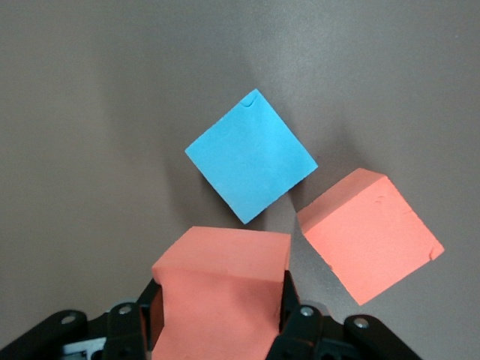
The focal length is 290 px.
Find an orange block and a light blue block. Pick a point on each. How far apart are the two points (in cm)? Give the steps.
Orange block: at (222, 292), depth ≈ 12.7 cm
Light blue block: at (251, 156), depth ≈ 17.8 cm
Difference in the image plane ≈ 6.6 cm
Depth difference = 17.8 − 12.7 = 5.1 cm
Distance = √(difference in the image plane² + depth difference²) = √(6.6² + 5.1²) = 8.3 cm
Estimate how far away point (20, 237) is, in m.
0.269
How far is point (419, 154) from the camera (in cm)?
22.5
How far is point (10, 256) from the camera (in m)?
0.272
